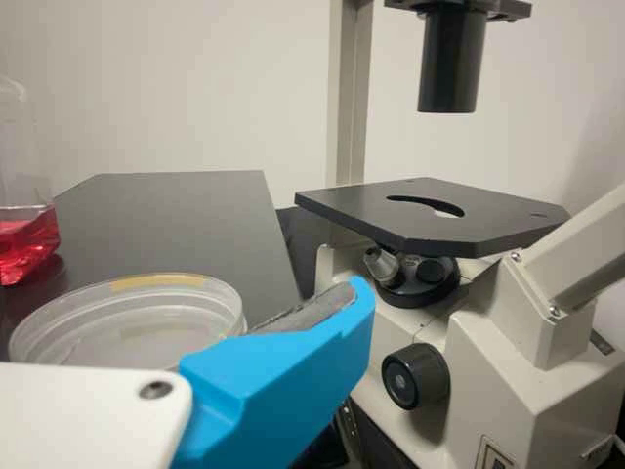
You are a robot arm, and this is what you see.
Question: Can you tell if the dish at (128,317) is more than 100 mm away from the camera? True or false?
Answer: true

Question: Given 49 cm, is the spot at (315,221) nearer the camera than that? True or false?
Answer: false

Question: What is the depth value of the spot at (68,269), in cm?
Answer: 29.3 cm or so.

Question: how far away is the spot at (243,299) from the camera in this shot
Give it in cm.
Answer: Depth: 25.0 cm.

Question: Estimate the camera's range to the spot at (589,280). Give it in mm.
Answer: I'd say 257 mm.

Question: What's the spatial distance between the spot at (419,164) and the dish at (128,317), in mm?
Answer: Looks like 864 mm.

